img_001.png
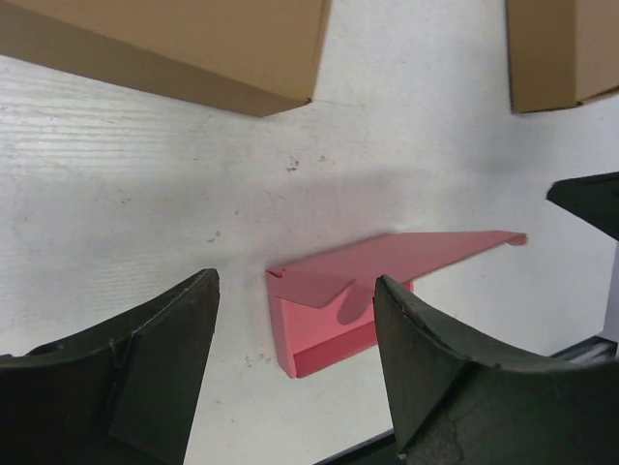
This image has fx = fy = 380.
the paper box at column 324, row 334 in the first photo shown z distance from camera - 324mm
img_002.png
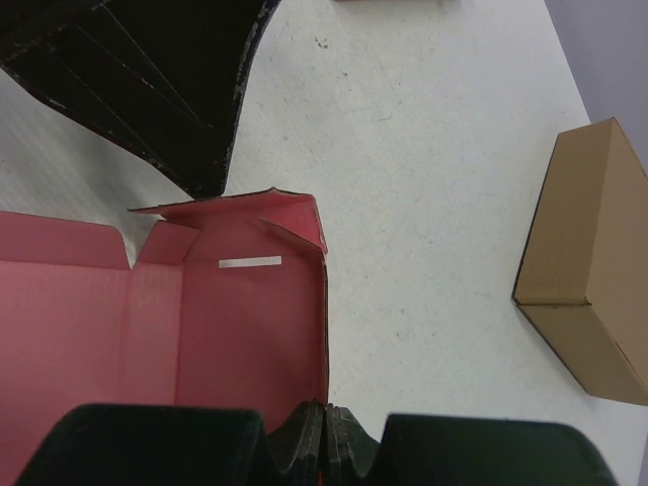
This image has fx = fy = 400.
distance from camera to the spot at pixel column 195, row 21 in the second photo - 98mm
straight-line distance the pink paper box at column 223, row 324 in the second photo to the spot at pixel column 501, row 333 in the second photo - 285mm
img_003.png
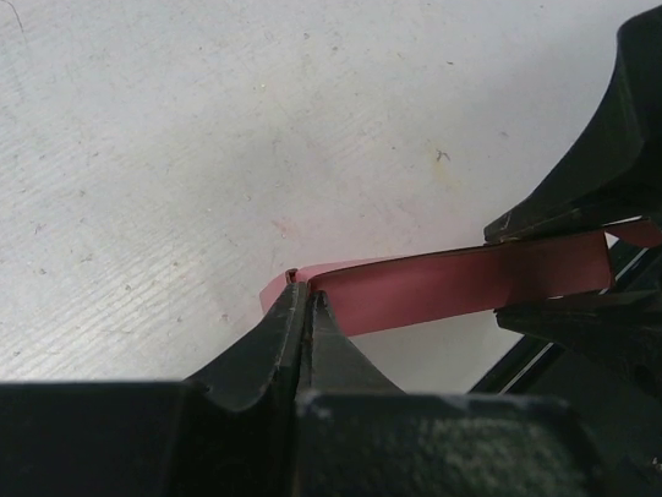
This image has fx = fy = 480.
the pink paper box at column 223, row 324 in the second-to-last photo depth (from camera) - 163mm
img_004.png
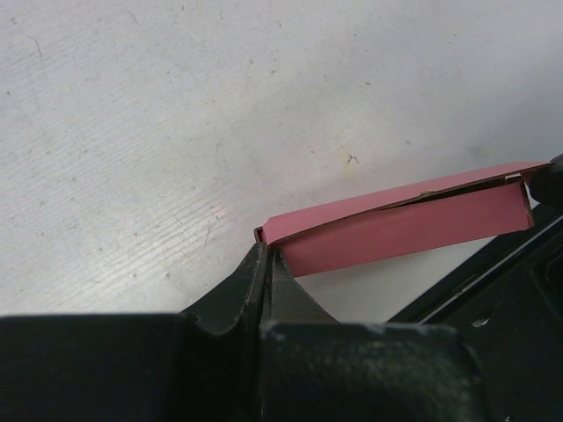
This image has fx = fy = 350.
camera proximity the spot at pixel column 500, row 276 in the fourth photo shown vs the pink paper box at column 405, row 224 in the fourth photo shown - The pink paper box at column 405, row 224 in the fourth photo shown
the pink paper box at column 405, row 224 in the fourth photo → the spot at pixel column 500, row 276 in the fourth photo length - 142mm
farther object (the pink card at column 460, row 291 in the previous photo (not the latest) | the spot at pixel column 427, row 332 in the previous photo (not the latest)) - The spot at pixel column 427, row 332 in the previous photo (not the latest)
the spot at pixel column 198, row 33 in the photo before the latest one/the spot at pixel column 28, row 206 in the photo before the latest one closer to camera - The spot at pixel column 28, row 206 in the photo before the latest one
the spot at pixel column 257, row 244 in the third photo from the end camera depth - 157mm
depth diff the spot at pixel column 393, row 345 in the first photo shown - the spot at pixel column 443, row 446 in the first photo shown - 40mm
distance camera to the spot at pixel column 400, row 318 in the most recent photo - 231mm
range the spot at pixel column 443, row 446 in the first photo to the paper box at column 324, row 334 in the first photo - 255mm
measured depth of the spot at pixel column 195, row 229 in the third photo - 227mm
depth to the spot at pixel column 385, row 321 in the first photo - 124mm
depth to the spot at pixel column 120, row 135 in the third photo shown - 228mm
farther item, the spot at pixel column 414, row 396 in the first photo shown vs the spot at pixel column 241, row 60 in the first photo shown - The spot at pixel column 241, row 60 in the first photo shown
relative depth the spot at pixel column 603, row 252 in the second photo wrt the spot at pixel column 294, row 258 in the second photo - 193mm
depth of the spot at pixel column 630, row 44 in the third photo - 84mm
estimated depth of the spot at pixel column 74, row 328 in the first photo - 223mm
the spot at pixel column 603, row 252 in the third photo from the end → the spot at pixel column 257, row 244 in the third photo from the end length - 329mm
